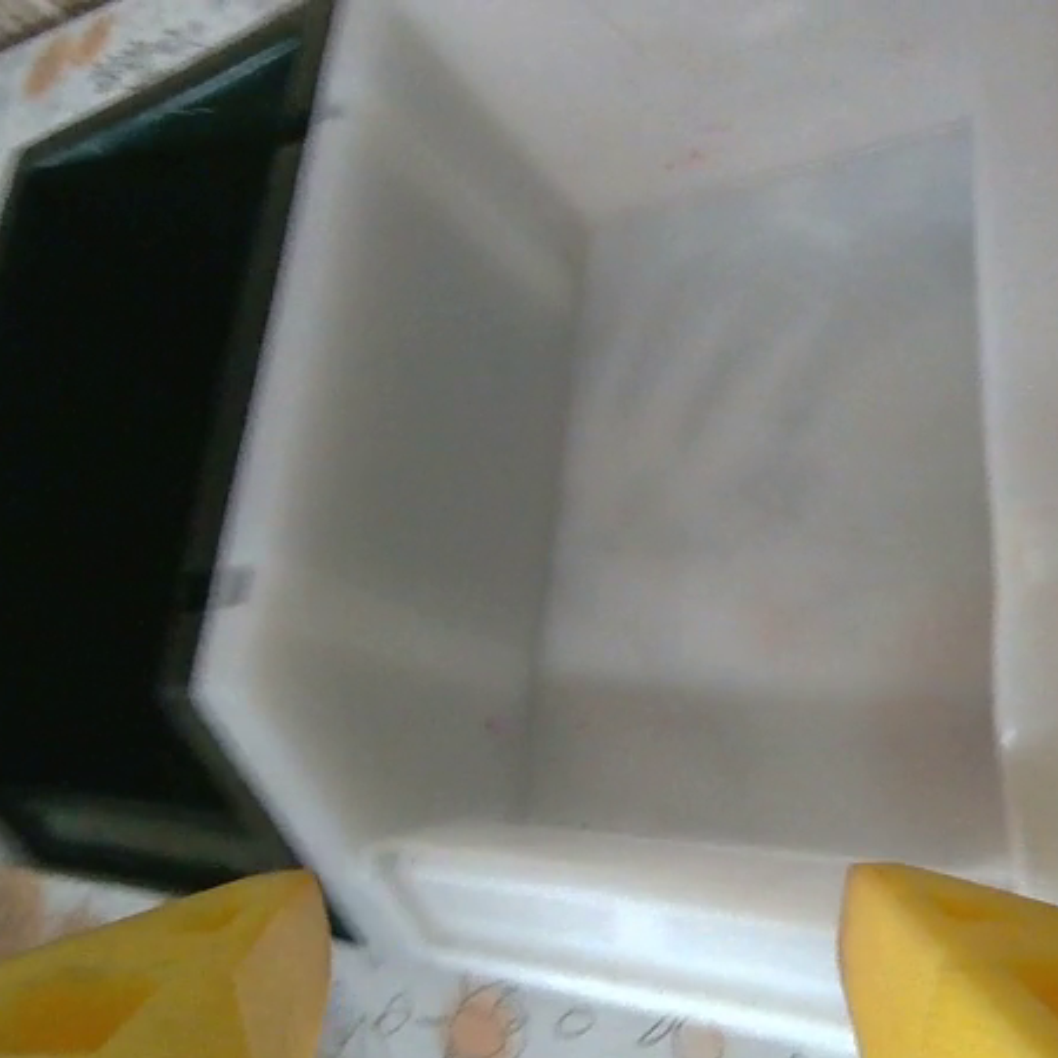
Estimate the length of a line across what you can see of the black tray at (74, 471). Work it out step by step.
Real size ≈ 18.3 cm
Opposite edges: (72, 873), (104, 110)
Size in pixels = √((104 - 72)² + (873 - 110)²) = 764 px
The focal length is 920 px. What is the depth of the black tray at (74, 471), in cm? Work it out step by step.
Depth = focal length · real size / size in pixels = 920 · 18.3 / 764 = 22.0 cm
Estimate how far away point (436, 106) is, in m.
0.178
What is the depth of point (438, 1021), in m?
0.192
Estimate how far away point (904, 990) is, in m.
0.078
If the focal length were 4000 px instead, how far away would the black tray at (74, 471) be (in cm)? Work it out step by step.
Depth = focal length · real size / size in pixels = 4000 · 18.3 / 764 = 95.8 cm
